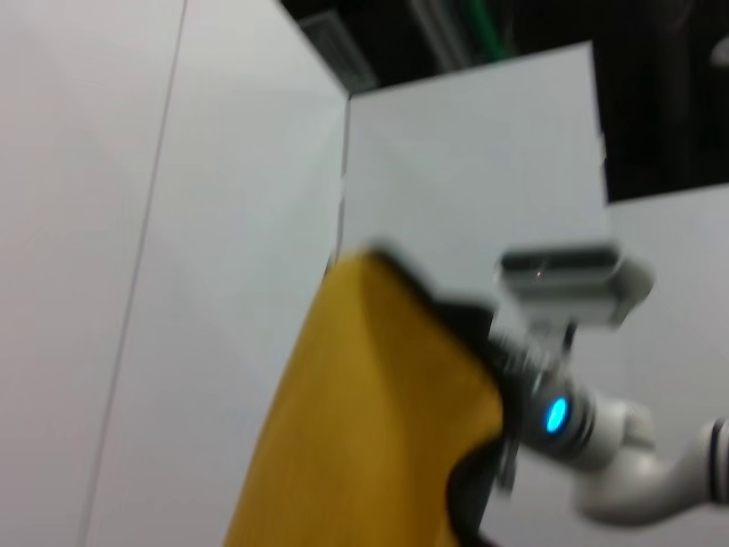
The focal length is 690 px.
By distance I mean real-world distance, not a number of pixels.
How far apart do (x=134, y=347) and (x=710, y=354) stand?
1.154 meters

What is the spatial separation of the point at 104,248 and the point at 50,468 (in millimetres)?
210

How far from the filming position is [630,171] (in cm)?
450.2

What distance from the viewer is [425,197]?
1.108 metres

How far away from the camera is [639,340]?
1.474 m

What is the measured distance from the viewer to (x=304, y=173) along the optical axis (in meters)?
1.071

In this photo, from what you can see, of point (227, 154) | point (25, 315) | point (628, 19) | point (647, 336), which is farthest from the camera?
point (628, 19)

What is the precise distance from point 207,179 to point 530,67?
1.897 feet

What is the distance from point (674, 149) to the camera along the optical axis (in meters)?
4.234

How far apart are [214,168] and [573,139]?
1.749ft

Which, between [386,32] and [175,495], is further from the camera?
[386,32]

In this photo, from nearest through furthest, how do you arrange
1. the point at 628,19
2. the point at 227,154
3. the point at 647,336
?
1. the point at 227,154
2. the point at 647,336
3. the point at 628,19

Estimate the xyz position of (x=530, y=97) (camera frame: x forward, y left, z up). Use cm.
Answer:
(110.1, -27.3, 28.3)

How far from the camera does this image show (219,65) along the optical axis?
89.9cm

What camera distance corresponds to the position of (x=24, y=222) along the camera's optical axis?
60.5 cm

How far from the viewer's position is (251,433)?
0.847m

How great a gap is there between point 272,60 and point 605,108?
336.2 cm

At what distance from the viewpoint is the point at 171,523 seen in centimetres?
70.9

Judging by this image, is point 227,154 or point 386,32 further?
point 386,32

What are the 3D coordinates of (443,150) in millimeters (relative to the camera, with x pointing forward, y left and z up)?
(1129, -141, 204)

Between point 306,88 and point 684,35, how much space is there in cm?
279.8

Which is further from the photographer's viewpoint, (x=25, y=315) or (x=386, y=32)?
(x=386, y=32)

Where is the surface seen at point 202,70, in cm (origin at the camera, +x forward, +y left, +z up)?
(86.4, 19.1, 25.6)
